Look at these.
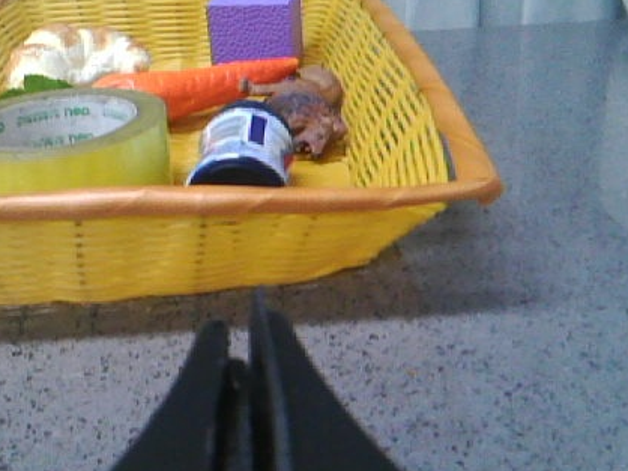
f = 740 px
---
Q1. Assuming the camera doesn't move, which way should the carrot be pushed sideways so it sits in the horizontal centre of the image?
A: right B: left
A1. A

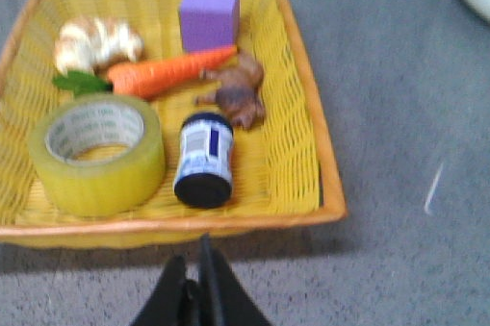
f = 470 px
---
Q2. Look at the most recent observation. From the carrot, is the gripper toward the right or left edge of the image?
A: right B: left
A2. A

